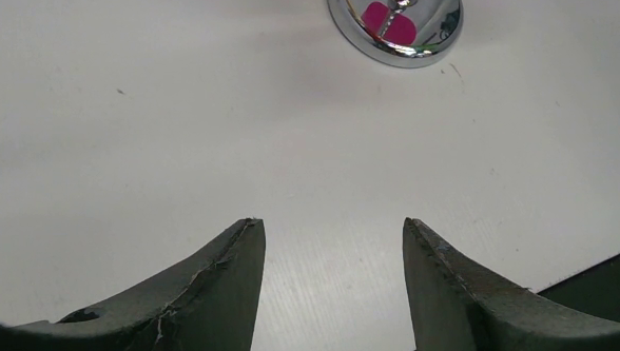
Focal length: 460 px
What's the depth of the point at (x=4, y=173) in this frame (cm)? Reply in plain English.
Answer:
Depth: 34.1 centimeters.
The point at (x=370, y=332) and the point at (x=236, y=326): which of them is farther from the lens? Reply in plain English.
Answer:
The point at (x=370, y=332) lies farther out.
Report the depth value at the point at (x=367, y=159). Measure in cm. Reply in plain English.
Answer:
Roughly 41.1 centimeters from the viewpoint.
